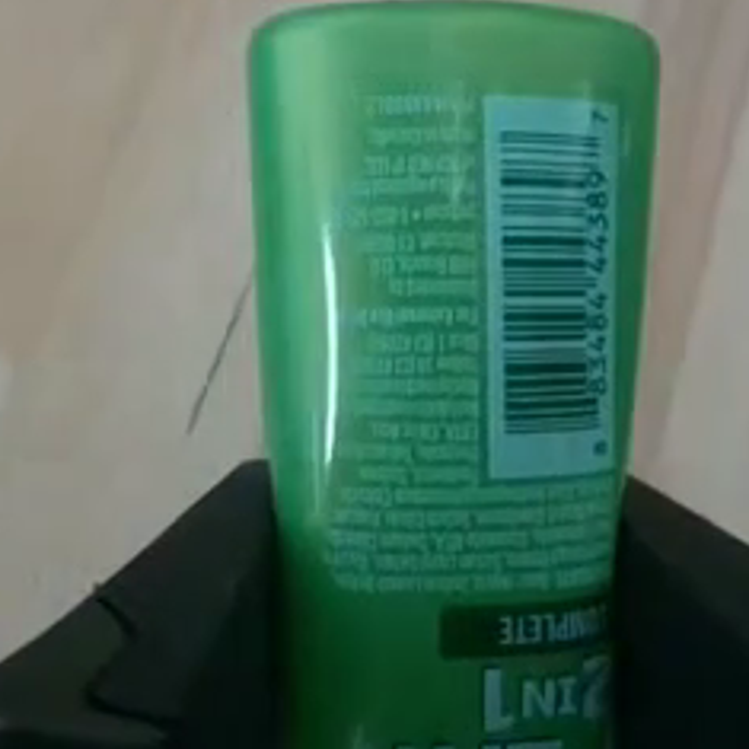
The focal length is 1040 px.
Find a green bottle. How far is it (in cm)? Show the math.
Position in the image: (450, 113)
Endpoints: (269, 447), (626, 447)
Span in the image = 626 - 269 = 357 px
Actual span ≈ 3.0 cm
Depth = focal length · actual span / span in the image = 1040 · 3.0 / 357 = 8.7 cm
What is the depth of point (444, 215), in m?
0.082
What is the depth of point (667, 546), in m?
0.086
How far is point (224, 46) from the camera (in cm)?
20.2
